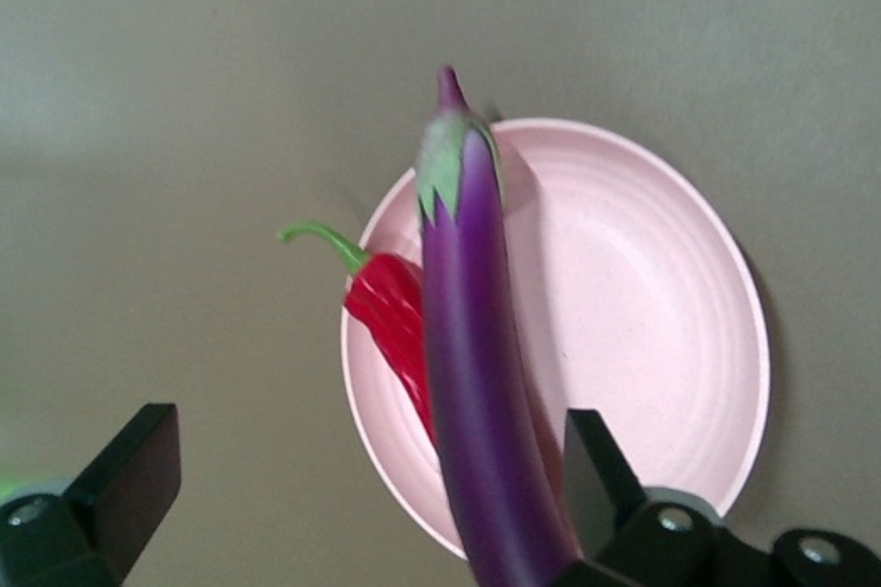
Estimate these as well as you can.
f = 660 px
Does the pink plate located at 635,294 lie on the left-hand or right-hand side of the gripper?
The answer is right.
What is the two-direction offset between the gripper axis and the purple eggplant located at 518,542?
Go 4.9 centimeters to the right and 7.0 centimeters down.
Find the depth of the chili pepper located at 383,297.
The depth is 30.9 centimeters.
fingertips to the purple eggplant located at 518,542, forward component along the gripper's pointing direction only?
6.9 centimeters forward.
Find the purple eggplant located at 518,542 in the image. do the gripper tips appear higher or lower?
The gripper tips are higher in the image.
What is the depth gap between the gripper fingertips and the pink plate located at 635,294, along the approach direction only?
It's 11.8 centimeters.
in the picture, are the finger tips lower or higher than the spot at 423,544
In the picture, the finger tips appear higher than the spot at 423,544.
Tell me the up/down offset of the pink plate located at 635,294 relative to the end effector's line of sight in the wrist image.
Offset is 1.1 centimeters up.
